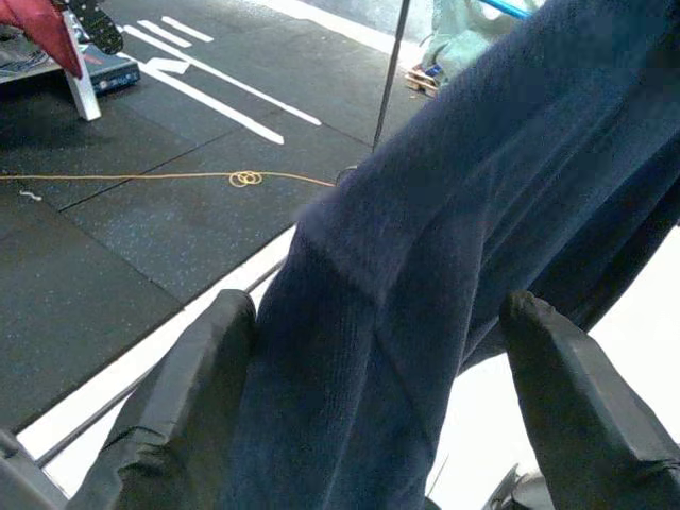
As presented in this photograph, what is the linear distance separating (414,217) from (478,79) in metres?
0.028

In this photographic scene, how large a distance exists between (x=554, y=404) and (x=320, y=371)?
0.046 meters

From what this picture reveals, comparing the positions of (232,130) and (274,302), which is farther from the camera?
(232,130)

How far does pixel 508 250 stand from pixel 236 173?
3.890ft

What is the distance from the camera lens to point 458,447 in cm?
81.9

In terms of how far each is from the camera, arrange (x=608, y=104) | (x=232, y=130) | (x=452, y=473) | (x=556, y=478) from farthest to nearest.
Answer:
(x=232, y=130), (x=452, y=473), (x=608, y=104), (x=556, y=478)

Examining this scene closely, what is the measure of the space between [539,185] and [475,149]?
0.120ft

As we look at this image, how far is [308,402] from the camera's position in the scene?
97mm

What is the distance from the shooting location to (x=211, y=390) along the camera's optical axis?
73mm

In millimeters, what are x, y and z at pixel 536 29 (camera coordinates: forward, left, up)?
(77, -35, 41)

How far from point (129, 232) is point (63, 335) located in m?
0.286

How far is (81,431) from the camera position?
0.714m

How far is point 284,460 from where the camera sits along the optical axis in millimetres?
105

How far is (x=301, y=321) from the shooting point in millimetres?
91

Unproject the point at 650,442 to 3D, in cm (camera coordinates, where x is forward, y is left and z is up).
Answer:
(6.1, -4.4, -2.7)

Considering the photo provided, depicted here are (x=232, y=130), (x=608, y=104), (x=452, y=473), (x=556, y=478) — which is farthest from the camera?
(x=232, y=130)

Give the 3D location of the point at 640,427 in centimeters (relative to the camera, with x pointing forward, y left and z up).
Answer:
(6.3, -4.4, -2.5)

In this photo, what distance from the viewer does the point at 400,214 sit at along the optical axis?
0.082 meters

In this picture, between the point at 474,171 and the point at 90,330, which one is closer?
the point at 474,171

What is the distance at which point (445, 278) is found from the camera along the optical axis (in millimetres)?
95

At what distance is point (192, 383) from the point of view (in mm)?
69

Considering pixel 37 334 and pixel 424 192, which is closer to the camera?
pixel 424 192

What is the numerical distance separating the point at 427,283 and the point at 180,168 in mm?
1229
